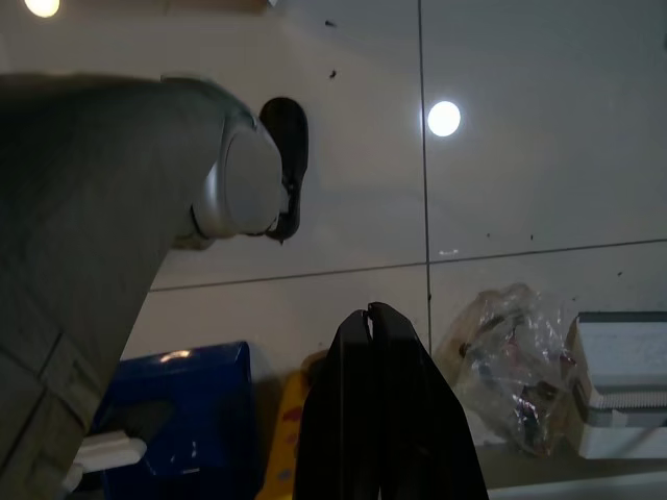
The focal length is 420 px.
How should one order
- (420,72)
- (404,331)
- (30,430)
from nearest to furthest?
(404,331), (30,430), (420,72)

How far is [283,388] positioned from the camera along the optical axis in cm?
68.2

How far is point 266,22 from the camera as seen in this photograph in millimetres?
554

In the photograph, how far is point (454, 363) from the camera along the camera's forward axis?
652 millimetres

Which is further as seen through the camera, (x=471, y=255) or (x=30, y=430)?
(x=471, y=255)

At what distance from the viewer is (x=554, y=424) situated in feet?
2.076

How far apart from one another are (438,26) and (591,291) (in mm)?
449

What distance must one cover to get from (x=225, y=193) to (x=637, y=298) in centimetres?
67.0

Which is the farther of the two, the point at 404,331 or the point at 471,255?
the point at 471,255

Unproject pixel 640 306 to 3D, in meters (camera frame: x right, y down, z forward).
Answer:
(0.468, 0.100, 0.644)

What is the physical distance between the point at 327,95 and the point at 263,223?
1.109 feet

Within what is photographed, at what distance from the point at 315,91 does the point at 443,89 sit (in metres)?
0.178

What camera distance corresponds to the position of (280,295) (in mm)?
646

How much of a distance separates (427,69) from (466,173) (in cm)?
15.5

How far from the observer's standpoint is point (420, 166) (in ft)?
1.991

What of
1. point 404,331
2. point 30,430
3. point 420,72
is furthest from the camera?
point 420,72

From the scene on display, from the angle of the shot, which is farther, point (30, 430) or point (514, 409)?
point (514, 409)

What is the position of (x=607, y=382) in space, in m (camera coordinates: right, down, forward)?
(0.425, 0.221, 0.657)

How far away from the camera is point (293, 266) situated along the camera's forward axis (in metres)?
0.638

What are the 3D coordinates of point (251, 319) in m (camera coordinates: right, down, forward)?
(-0.132, 0.120, 0.653)

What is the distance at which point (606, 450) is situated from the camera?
2.015ft

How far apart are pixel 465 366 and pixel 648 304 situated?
0.304 meters

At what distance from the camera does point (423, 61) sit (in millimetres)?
574
